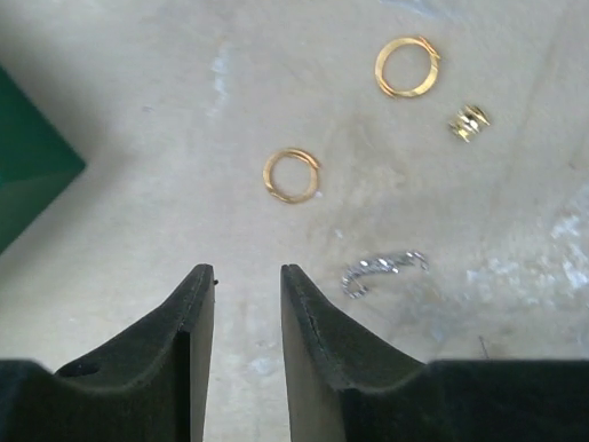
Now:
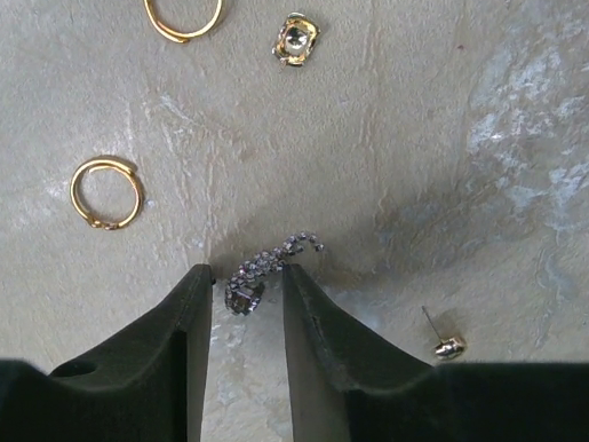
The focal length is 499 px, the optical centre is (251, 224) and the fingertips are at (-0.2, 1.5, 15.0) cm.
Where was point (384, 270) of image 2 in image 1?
[463, 300]
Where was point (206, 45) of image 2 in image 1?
[405, 103]
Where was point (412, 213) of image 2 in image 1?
[497, 265]
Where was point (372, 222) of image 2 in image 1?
[467, 262]
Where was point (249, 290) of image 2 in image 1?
[362, 281]
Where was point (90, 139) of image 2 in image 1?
[297, 135]
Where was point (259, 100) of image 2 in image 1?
[424, 151]
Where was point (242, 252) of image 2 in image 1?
[368, 251]
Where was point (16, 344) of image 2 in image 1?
[165, 261]
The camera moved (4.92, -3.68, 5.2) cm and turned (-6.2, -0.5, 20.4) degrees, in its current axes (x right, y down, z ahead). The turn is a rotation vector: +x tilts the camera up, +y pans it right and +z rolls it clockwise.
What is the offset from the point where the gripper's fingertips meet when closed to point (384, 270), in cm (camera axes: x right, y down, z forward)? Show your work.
Same point in image 1: (463, 300)
Lens distortion: small
Corrected for the turn = (463, 300) rotated by (6.2, 0.5, -20.4) degrees = (471, 168)
Parallax in y = 168 - 270 = -102 px
Pixels from centre = 168 - 224 = -56 px
Depth = (focal length * move down - pixels from centre * move ahead) / parallax = (499 * (-3.68) - (-56) * 5.2) / (-102) = (-1836.32 - (-291.2)) / (-102) = -1545.12 / (-102) = 15.1 cm
Right of the camera = (x - centre x) * depth / focal length = (384 - 251) * 15.1 / 499 = 4.0 cm
Down from the camera = (y - centre y) * depth / focal length = (270 - 224) * 15.1 / 499 = 1.4 cm
From the fingertips = (right, down, depth) - fingertips = (4.0, 1.4, 15.1) - (-0.2, 1.5, 15.0) = (4.2, -0.1, 0.1) cm
Between the fingers? maybe
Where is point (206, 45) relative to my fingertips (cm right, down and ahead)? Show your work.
Same point in image 1: (405, 103)
Lens distortion: small
Corrected for the turn = (405, 103) rotated by (6.2, 0.5, -20.4) degrees = (352, -5)
Parallax in x = 352 - 206 = 146 px
Pixels from centre = 352 - 251 = 101 px
Depth = (focal length * move right - pixels from centre * move ahead) / parallax = (499 * 4.92 - 101 * 5.2) / 146 = (2455.08 - 525.2) / 146 = 1929.88 / 146 = 13.2 cm
Right of the camera = (x - centre x) * depth / focal length = (206 - 251) * 13.2 / 499 = -1.2 cm
Down from the camera = (y - centre y) * depth / focal length = (45 - 224) * 13.2 / 499 = -4.7 cm
From the fingertips = (right, down, depth) - fingertips = (-1.2, -4.7, 13.2) - (-0.2, 1.5, 15.0) = (-1.0, -6.2, -1.8) cm
Between the fingers? no
